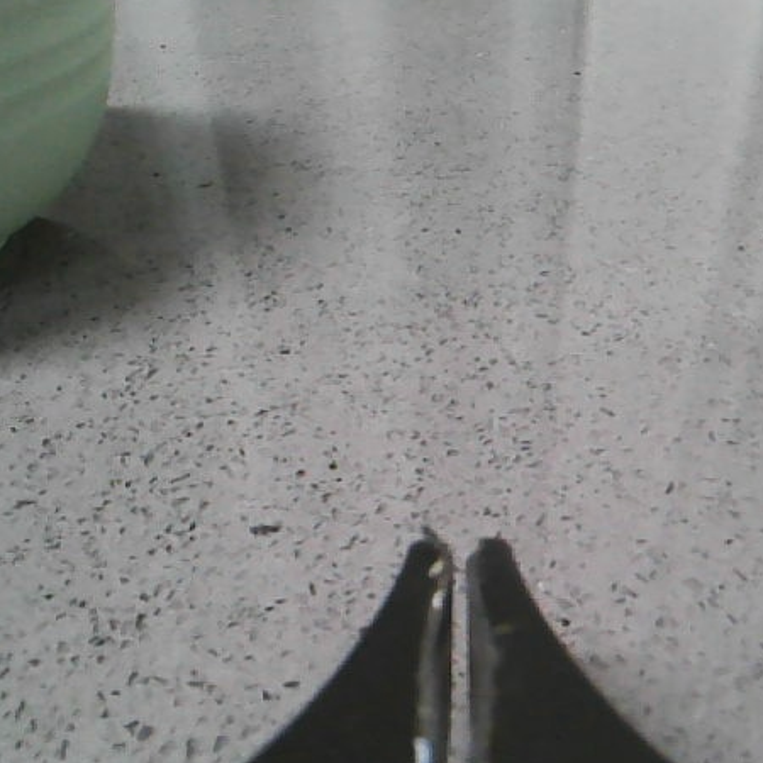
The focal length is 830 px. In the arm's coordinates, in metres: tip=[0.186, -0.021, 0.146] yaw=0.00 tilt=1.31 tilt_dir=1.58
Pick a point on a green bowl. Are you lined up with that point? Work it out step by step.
Green bowl: pixel (9, 60)
Where the gripper would land if lowered straight down: (468, 741)
Offset right in the picture ≈ -0.103 m
Offset up in the picture ≈ 0.132 m
Picture right, in the arm's axes = (cos(yaw), sin(yaw)) = (cos(0.00), sin(0.00)) = (1.000, 0.000)
Picture up, in the arm's axes = (-sin(yaw), cos(yaw)) = (0.000, 1.000)
Move = offset right × picture right + offset up × picture up = -0.103 × (1.000, 0.000) + 0.132 × (0.000, 1.000) = (-0.103, 0.132) m
Target = tip + move = (0.186, -0.021) + (-0.103, 0.132) = (0.083, 0.111) m
Distance to move = √((-0.103)² + 0.132²) = 0.167 m
Lined up (within 0.02 m)? 0.167 ≥ 0.02, so no
